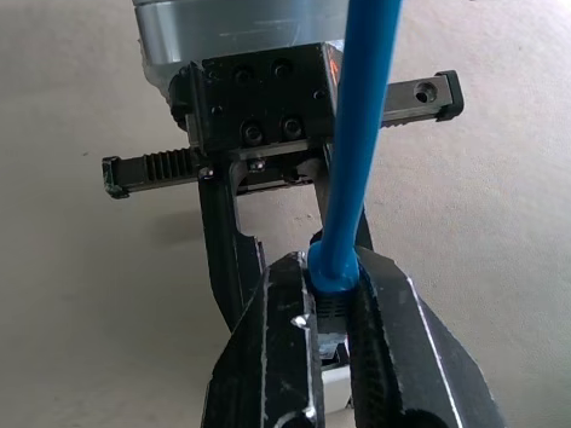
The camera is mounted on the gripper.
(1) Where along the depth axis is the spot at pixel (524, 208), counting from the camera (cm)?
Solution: 20.0
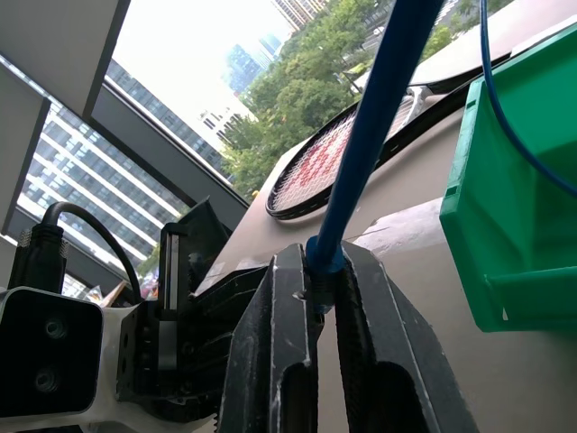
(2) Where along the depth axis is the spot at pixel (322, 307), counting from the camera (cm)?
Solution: 9.0
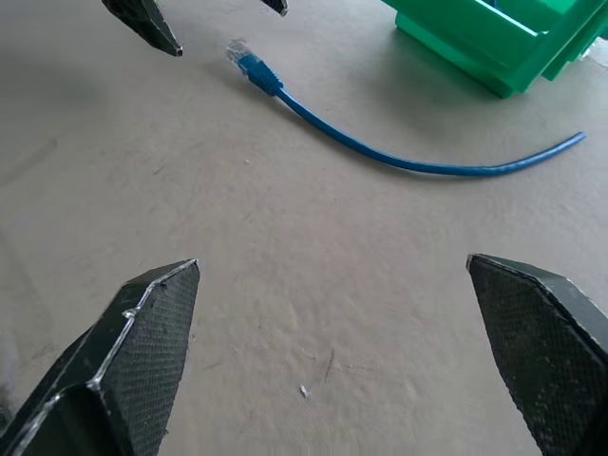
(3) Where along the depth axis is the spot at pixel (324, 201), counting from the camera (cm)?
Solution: 18.0
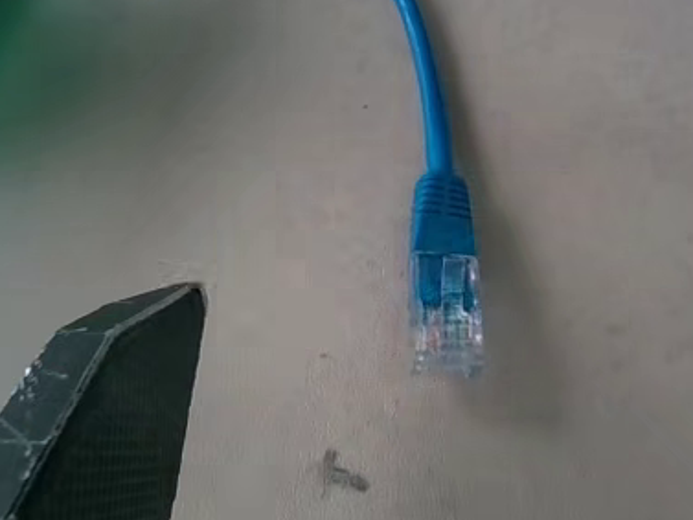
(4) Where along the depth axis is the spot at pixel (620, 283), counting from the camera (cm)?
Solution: 12.9
